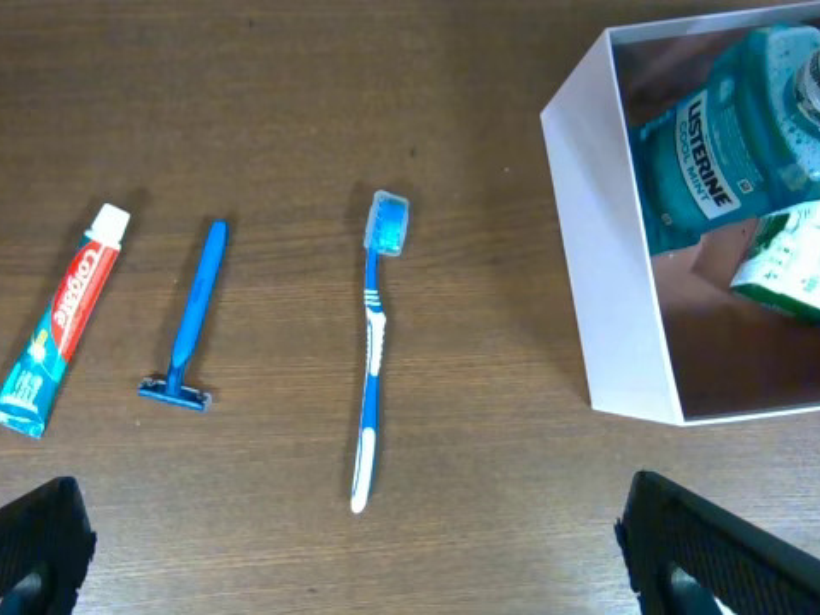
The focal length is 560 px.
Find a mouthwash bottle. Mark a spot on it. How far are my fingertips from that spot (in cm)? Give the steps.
Where the fingertips would meet: pixel (354, 505), depth ≈ 9.5 cm
Mouthwash bottle: pixel (747, 152), depth ≈ 22.6 cm
Ahead = object depth − fingertip depth = 22.6 − 9.5 = 13.1 cm
Right of the fingertips ≈ 16.0 cm
Down from the fingertips ≈ -9.8 cm
Distance = √(ahead² + right² + down²) = √(13.1² + 16.0² + (-9.8)²) = 22.9 cm
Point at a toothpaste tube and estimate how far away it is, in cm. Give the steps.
Position in the image: (19, 409)
Opposite edges: (10, 428), (118, 211)
Size in pixels = √((118 − 10)² + (428 − 211)²) = 242 px
True size ≈ 14.1 cm
Distance from the camera = focal length × true size / size in pixels = 560 × 14.1 / 242 = 32.6 cm
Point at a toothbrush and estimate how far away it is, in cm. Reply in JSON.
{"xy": [386, 222], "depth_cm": 33.2}
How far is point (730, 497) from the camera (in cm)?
33.1
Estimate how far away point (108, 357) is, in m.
0.337
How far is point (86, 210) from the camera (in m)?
0.346
